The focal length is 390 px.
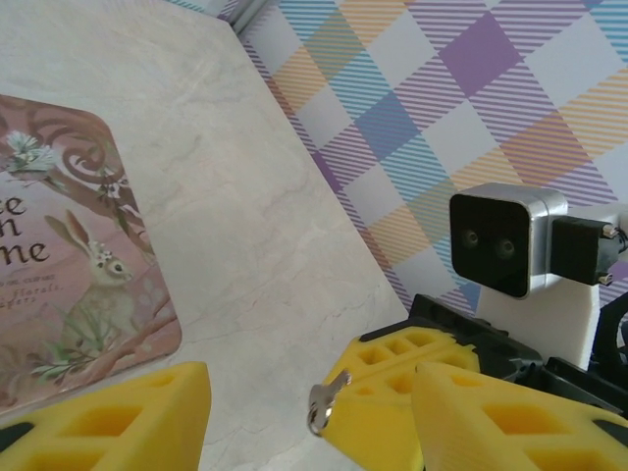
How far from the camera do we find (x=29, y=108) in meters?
0.23

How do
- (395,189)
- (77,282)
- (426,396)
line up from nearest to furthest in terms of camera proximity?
(426,396) < (77,282) < (395,189)

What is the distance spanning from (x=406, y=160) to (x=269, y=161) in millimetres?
251

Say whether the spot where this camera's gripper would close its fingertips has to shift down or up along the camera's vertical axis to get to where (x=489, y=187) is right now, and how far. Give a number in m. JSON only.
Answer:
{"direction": "up", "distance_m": 0.057}

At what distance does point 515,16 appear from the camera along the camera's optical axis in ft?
1.81

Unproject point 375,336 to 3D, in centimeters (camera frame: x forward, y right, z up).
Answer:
(16.6, 2.9, -4.3)

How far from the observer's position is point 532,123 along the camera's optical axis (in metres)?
0.57

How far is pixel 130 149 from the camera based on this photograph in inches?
15.38

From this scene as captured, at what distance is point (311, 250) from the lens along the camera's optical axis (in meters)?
0.54

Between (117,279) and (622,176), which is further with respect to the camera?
(622,176)

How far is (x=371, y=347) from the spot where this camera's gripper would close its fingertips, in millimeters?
70

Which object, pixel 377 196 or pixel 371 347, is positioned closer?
pixel 371 347

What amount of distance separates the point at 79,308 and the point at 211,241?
0.21m

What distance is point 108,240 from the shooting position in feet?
0.76

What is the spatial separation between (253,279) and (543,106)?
489 millimetres

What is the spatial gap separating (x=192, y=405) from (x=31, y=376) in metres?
0.14

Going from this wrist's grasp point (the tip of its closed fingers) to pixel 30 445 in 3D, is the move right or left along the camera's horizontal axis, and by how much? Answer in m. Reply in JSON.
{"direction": "left", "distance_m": 0.042}

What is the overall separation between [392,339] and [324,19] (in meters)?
0.68

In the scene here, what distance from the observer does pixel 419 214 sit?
68.4cm

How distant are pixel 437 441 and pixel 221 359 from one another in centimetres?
29.9

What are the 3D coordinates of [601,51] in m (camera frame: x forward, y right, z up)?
(0.516, 0.397, 0.250)

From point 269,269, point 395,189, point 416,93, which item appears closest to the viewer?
point 269,269

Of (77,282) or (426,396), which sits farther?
(77,282)

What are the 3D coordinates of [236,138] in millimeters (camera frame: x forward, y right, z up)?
(539, -100, 137)

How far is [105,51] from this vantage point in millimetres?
433

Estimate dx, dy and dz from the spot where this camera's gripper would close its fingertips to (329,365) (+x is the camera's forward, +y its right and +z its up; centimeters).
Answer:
(35.8, 2.4, -11.6)

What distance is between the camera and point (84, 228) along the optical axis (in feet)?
0.73
